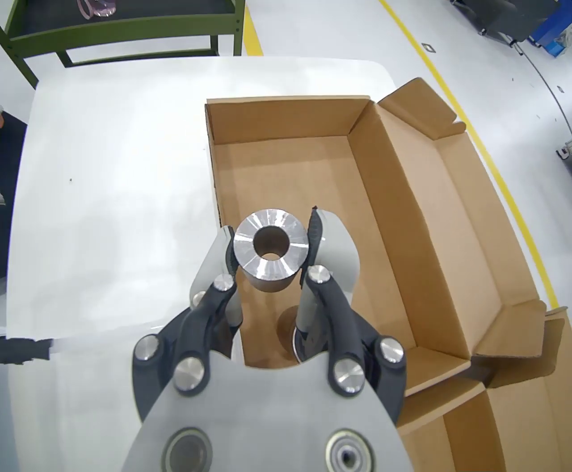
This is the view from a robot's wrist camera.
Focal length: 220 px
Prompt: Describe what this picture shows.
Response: A gripper holds a shiny metal cylinder with a hole through it above an open cardboard box on a white table.

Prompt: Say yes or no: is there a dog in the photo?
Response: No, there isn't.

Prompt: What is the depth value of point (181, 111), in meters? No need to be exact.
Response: 0.30 m

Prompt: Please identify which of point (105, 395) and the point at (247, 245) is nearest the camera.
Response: the point at (247, 245)

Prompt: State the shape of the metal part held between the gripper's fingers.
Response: It is a cylinder with a round hole through the middle.

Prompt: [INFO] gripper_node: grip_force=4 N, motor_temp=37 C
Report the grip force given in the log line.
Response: The grip force is 4 N.

